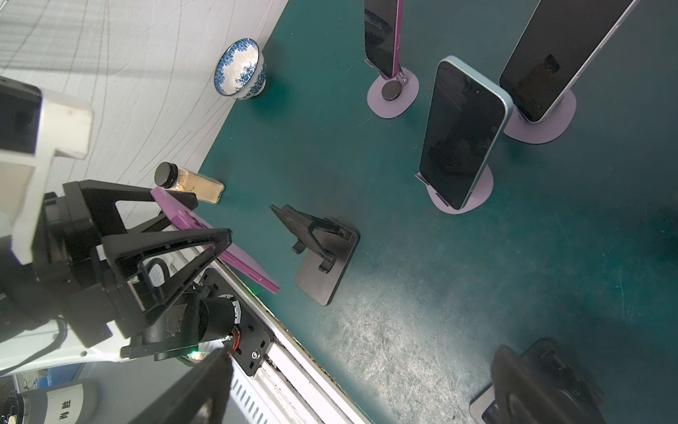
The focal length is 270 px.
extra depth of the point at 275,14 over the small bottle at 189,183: 0.112 m.
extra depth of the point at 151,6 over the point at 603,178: 0.201 m.
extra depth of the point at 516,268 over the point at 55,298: 0.126 m.
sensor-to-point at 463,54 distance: 0.393 m.
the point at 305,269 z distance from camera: 0.434 m.
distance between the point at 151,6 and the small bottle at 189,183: 0.285 m.
